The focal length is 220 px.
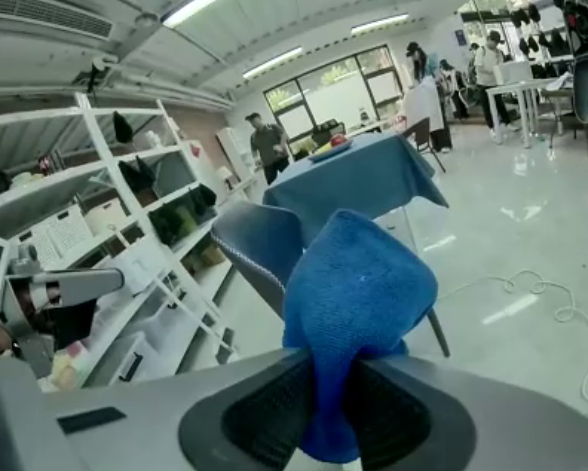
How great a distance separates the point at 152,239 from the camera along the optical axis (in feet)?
4.788

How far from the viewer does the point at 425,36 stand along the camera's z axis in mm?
3609

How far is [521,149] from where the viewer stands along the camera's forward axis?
5.446 feet

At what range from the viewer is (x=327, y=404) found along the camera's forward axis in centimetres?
9.2

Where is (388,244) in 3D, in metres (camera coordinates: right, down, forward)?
(0.052, 0.005, 0.117)

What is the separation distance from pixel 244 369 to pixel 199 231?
2226 mm

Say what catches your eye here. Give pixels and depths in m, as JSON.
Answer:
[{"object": "cloth", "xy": [349, 299], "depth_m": 0.102}]

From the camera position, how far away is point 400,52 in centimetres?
393.9

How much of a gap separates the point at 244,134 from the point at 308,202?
16.521 feet

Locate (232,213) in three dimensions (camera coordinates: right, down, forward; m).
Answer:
(-0.187, -0.067, 0.678)

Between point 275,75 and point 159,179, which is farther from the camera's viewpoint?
point 275,75

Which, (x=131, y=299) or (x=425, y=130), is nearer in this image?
(x=131, y=299)

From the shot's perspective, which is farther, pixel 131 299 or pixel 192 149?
pixel 192 149

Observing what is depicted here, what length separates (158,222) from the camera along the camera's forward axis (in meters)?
1.617

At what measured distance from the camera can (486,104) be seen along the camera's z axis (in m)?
2.216

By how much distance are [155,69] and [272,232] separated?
12.288 ft

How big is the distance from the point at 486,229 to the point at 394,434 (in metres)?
1.563

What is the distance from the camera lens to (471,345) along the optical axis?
0.648 m
